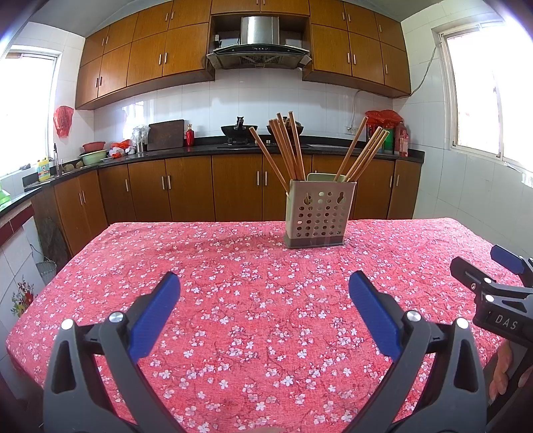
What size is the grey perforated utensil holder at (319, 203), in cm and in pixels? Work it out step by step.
True span ≈ 15.7 cm
Edge pixels: (317, 247), (322, 173)
Span in pixels = sqrt((322 - 317)^2 + (247 - 173)^2) = 74 px
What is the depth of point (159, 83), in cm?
148.6
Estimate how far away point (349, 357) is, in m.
0.180
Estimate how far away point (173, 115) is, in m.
1.808
